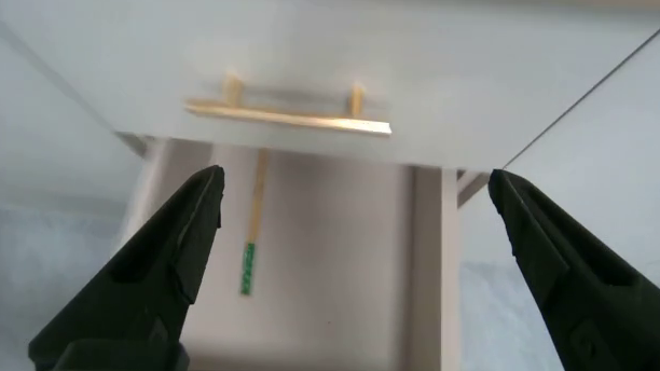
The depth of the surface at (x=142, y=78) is 27.0 centimetres.
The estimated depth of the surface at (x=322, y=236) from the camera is 51.0 centimetres.
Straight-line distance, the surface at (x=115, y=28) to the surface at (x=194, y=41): 4.9 centimetres.
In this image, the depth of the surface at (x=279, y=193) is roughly 53.5 centimetres.
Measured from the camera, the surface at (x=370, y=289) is 48.2 centimetres away.
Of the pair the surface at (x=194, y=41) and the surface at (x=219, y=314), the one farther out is the surface at (x=219, y=314).
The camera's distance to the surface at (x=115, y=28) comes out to 22.3 centimetres.
